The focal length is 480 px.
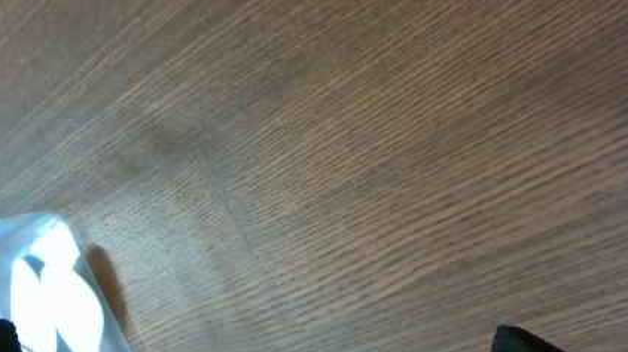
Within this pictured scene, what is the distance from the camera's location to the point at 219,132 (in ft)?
0.738

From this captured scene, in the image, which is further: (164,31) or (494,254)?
(164,31)

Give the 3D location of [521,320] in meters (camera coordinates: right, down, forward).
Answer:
(0.082, 0.057, 0.203)

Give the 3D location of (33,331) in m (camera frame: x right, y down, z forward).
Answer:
(-0.162, 0.091, 0.261)

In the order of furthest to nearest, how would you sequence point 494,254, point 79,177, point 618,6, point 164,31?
point 79,177, point 164,31, point 494,254, point 618,6

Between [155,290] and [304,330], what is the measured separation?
82 mm

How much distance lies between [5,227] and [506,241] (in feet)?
0.848

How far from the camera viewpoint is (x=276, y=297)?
23.0 centimetres

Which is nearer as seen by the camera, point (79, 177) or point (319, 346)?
point (319, 346)

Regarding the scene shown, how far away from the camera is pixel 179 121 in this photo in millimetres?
230

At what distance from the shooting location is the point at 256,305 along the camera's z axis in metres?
0.233

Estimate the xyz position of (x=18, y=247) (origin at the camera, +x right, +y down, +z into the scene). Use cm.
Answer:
(-17.2, 4.2, 26.1)

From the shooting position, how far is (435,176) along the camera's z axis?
20.3cm

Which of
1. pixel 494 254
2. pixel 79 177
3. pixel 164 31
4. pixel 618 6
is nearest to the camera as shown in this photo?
pixel 618 6

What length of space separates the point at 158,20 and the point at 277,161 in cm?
9.0

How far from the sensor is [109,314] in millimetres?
254

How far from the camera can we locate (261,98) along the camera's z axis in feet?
0.713

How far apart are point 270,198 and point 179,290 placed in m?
0.073

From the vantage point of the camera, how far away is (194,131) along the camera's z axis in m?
0.228

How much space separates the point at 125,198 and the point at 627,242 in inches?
8.63

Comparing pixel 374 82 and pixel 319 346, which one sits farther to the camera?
pixel 319 346

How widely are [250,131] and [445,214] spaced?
9.1cm

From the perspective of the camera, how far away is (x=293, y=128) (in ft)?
0.706
